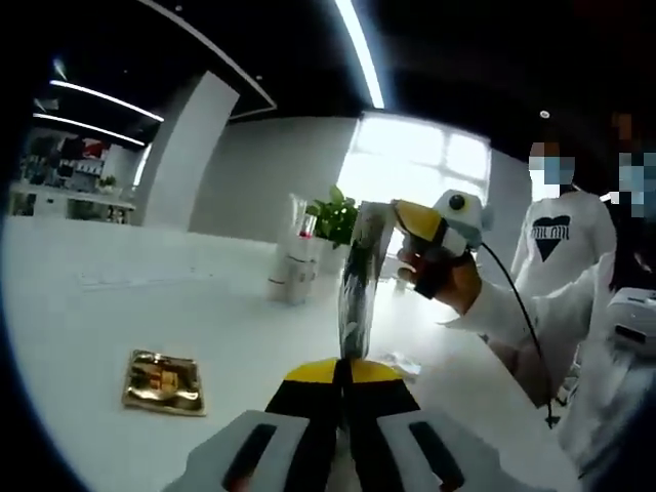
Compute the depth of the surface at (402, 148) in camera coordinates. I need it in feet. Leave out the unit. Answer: 7.6
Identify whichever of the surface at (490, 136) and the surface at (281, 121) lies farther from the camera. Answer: surface at (281, 121)
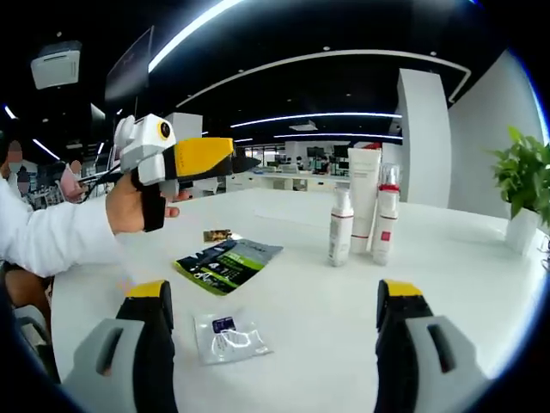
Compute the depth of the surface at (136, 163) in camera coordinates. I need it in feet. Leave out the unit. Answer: 0.5
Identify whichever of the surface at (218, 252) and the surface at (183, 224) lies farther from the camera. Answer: surface at (183, 224)
